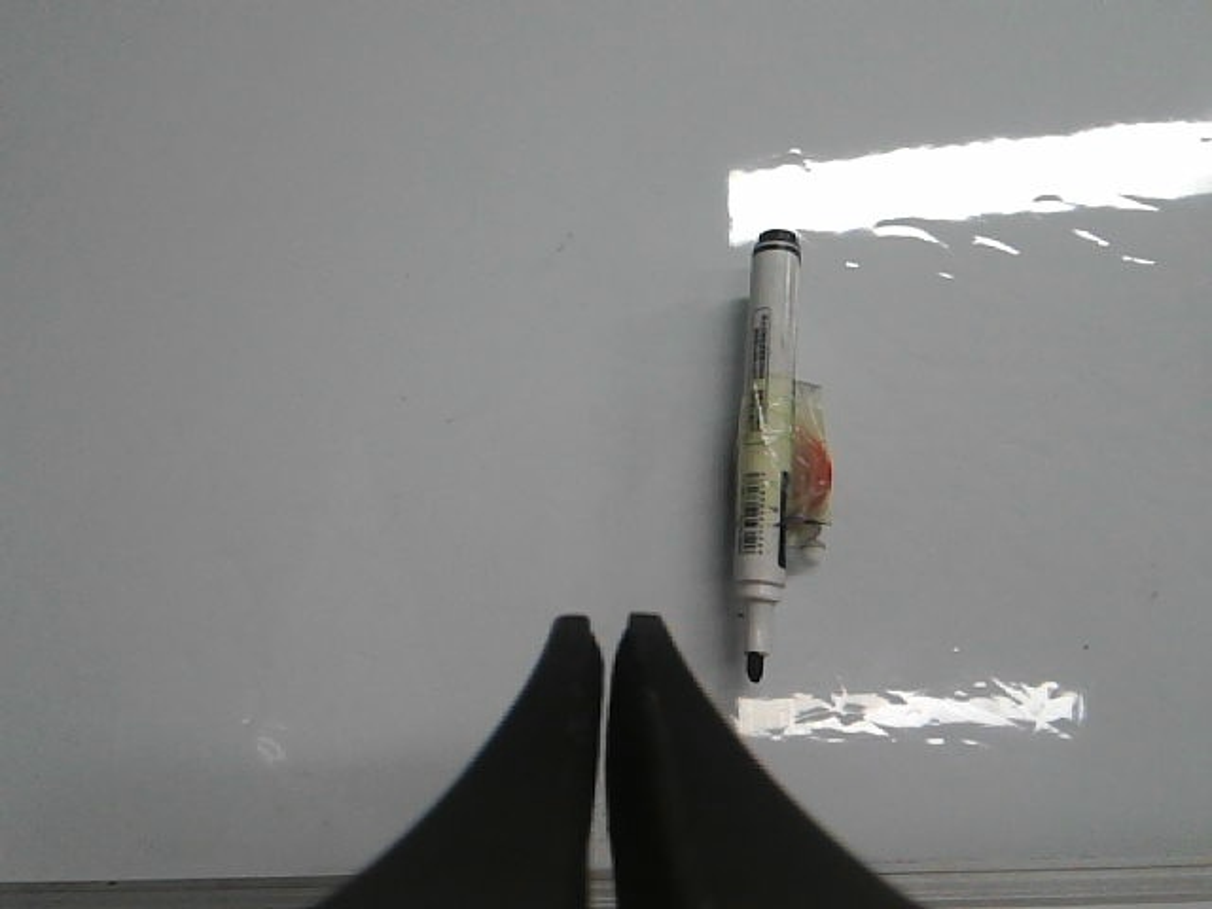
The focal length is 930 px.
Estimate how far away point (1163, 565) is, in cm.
27.8
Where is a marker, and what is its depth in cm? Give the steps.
Position in the image: (767, 392)
Edges: (754, 680), (774, 230)
Span in the image = √((774 - 754)² + (680 - 230)²) = 450 px
Physical span ≈ 13.3 cm
Depth = focal length · physical span / span in the image = 930 · 13.3 / 450 = 27.5 cm
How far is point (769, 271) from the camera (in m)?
0.28
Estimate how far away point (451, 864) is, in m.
0.07
